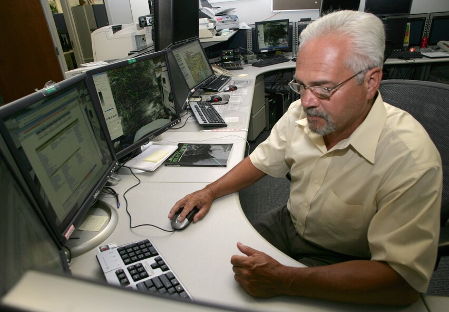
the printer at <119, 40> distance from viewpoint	7 ft
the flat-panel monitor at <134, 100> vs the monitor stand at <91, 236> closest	The monitor stand
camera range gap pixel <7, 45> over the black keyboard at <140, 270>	7 ft
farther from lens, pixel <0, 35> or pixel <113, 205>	Pixel <0, 35>
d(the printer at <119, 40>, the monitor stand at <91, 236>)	5 ft
